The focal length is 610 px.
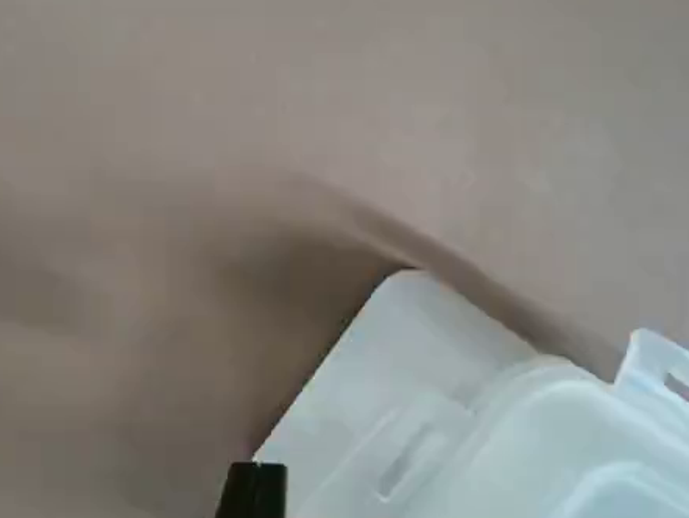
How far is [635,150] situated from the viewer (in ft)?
0.95

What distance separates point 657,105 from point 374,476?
0.689ft

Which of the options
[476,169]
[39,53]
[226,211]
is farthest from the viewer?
[476,169]

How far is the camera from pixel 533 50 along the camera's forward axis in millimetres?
259

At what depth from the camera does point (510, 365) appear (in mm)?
179

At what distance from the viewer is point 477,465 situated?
16.5 cm

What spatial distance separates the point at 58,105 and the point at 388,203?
0.441 feet

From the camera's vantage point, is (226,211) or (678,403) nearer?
(678,403)

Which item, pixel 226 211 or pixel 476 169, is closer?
pixel 226 211

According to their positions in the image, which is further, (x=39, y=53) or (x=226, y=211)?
(x=226, y=211)

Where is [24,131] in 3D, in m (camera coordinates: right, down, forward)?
(-0.114, -0.046, 0.210)

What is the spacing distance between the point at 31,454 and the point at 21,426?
0.01 metres

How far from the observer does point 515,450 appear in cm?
16.2

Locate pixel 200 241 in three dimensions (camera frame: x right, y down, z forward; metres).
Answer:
(-0.059, -0.007, 0.242)

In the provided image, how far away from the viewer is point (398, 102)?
0.25 meters

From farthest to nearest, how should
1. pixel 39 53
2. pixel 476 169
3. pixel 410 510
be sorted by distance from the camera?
pixel 476 169 > pixel 39 53 > pixel 410 510

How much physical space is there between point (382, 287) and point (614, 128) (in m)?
0.13

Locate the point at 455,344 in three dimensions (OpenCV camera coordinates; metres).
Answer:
(0.037, 0.028, 0.203)

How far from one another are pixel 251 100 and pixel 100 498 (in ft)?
0.63

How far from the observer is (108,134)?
0.22 metres

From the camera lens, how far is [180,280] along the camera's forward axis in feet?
0.80

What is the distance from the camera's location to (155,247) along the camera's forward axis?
0.778 ft

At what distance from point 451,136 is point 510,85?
3.2 centimetres
